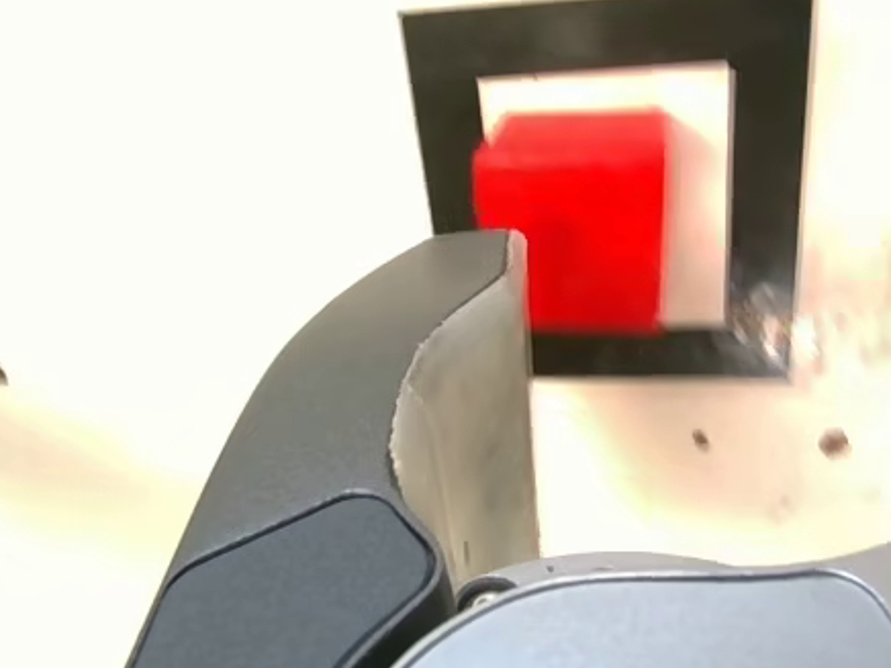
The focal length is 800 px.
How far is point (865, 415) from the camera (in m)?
0.227
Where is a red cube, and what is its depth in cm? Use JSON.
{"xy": [573, 180], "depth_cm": 16.5}
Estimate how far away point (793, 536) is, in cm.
25.2
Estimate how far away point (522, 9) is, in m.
0.189
